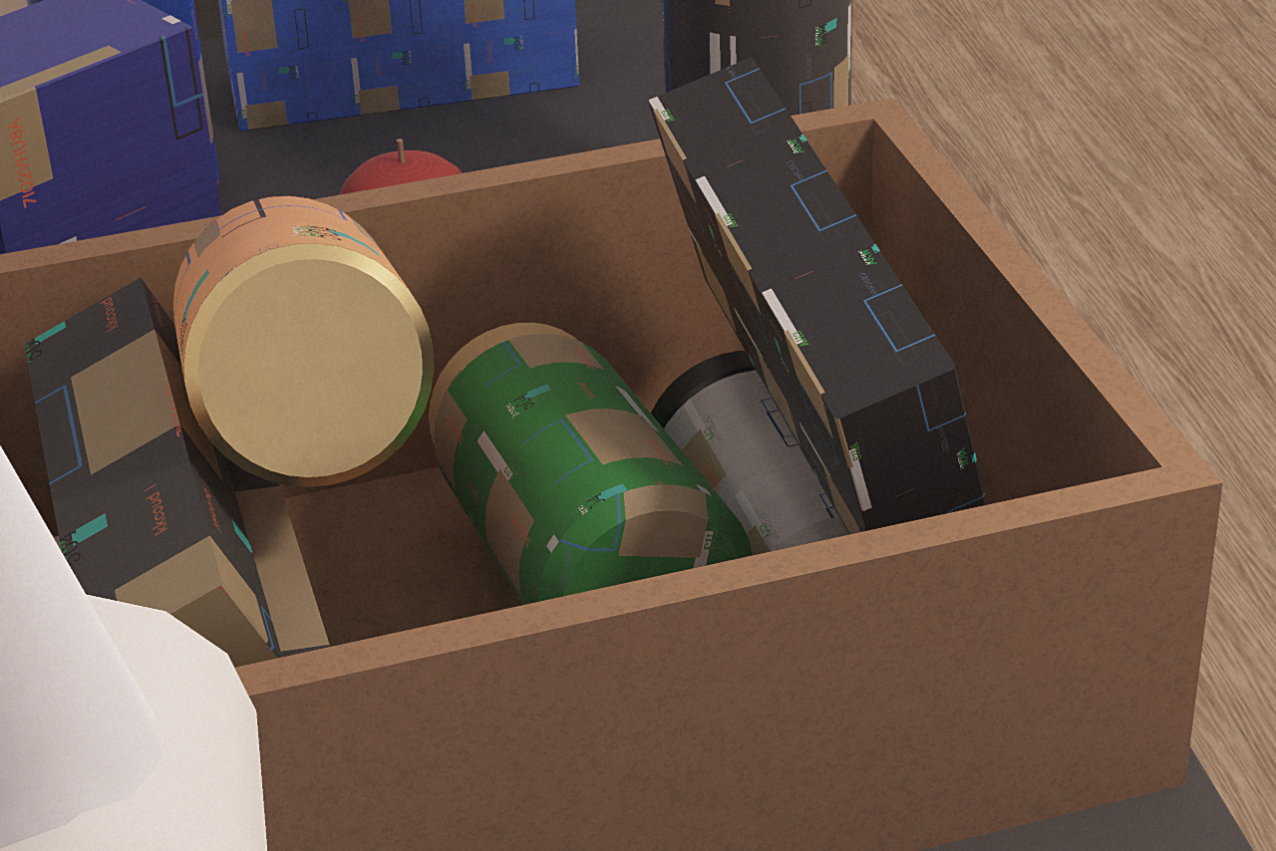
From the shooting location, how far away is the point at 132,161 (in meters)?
0.916

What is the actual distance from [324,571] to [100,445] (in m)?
0.149

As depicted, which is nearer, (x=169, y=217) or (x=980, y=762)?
(x=980, y=762)

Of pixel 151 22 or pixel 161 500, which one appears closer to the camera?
pixel 161 500

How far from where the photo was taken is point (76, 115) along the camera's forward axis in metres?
0.890

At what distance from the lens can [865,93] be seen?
2.822 m

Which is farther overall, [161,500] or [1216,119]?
[1216,119]

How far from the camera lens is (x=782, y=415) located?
82.7cm

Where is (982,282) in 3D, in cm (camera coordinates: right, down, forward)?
(11.7, -4.9, 84.1)

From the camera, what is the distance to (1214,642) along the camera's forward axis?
6.593 ft

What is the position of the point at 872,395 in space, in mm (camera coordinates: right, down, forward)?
(67, -9, 707)

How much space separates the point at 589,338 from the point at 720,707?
0.822ft

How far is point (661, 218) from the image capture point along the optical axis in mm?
912

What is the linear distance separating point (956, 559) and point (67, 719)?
317 mm

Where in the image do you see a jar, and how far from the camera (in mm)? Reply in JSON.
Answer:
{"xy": [569, 468], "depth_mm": 780}

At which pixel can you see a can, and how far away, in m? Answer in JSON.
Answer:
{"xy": [299, 343], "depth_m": 0.727}

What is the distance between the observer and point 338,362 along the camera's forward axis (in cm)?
73.1

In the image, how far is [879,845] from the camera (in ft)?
2.507

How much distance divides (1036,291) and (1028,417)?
0.141 ft
